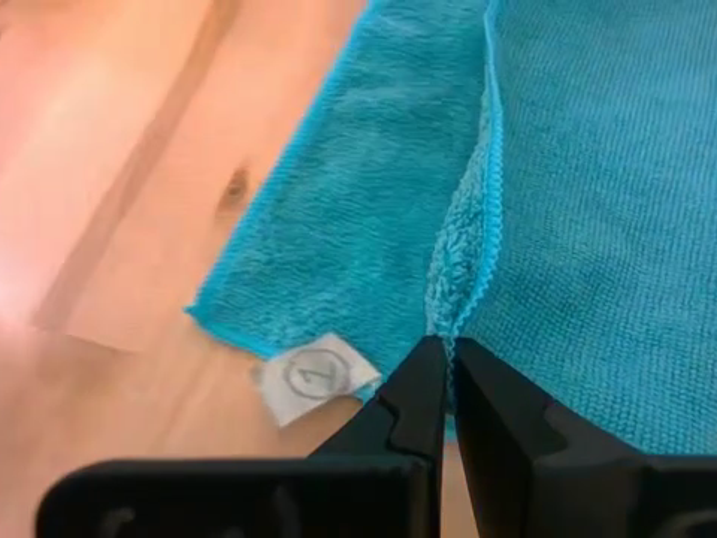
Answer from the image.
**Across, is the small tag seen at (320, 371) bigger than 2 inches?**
no

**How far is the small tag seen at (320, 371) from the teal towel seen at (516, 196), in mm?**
about 92 millimeters

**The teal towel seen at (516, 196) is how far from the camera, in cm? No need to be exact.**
about 17 centimeters

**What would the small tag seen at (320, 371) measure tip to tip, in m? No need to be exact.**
about 0.03 meters

